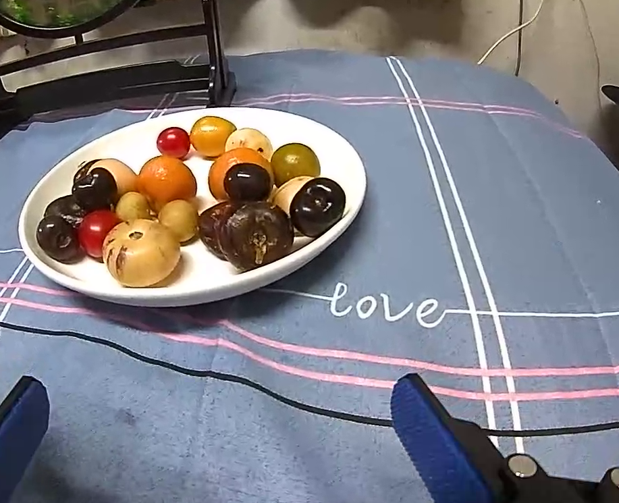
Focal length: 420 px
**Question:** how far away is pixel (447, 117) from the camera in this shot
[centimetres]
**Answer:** Around 40.4 cm.

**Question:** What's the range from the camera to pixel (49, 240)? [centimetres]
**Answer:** The camera is 22.9 cm from pixel (49, 240).

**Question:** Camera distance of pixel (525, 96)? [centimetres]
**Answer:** About 47.1 cm.

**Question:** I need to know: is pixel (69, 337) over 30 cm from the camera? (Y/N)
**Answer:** N.

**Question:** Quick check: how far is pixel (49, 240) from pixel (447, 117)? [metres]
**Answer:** Roughly 0.383 m.

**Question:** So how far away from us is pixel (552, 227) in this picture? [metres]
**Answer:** That's 0.275 m.

